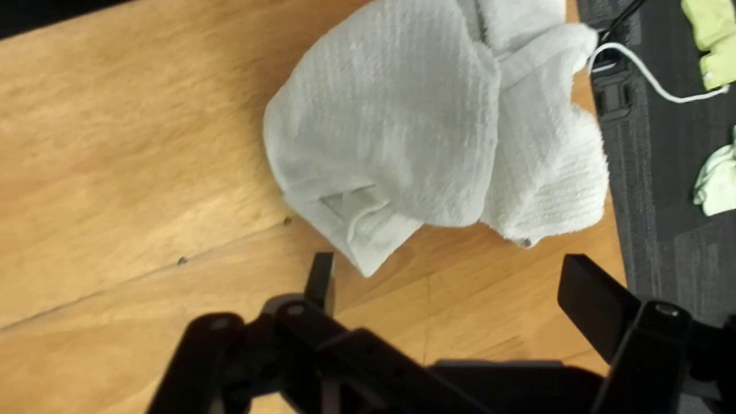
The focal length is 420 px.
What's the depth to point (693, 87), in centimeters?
Approximately 137.1 centimeters.
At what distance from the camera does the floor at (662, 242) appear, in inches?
Approximately 58.0 inches.
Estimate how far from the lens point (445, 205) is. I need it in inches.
Approximately 8.5 inches.
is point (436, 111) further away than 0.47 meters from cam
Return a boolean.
False
